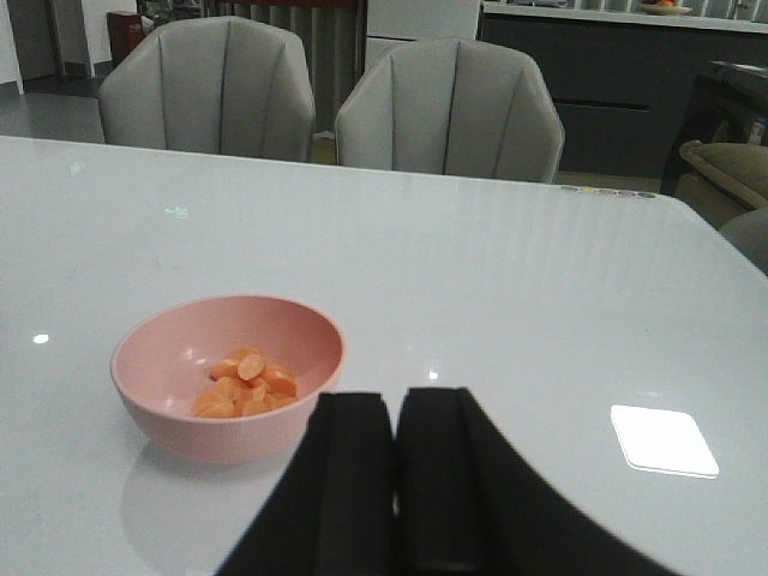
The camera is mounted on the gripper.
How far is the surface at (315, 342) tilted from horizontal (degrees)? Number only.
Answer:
68
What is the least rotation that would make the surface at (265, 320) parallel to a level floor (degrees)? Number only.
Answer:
59
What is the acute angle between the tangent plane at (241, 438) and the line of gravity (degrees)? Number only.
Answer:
10
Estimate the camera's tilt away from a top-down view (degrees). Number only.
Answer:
62
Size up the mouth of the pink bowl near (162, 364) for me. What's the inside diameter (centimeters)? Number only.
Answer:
12.7
